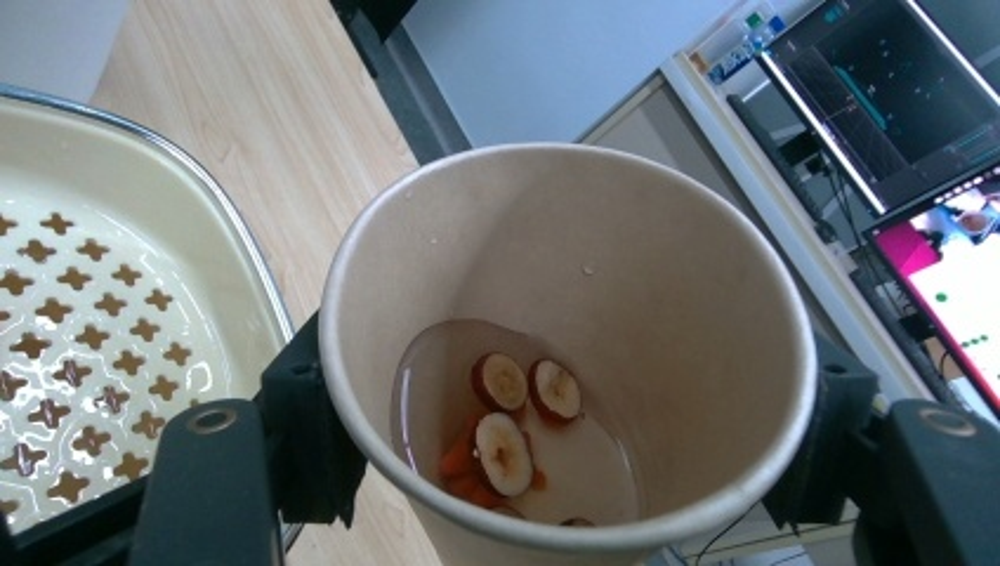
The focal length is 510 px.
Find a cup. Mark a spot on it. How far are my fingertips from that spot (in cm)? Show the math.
Where the fingertips would meet: pixel (539, 312), depth ~ 11.2 cm
Cup: pixel (614, 258), depth ~ 11.2 cm
Ahead = object depth - fingertip depth = 11.2 - 11.2 = 0.0 cm
Right of the fingertips ~ 1.6 cm
Down from the fingertips ~ -1.2 cm
Straight-line distance = sqrt(ahead**2 + right**2 + down**2) = sqrt(0.0**2 + 1.6**2 + (-1.2)**2) = 2.0 cm
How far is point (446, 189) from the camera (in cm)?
9.5
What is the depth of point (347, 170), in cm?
40.6
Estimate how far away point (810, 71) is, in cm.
152.1
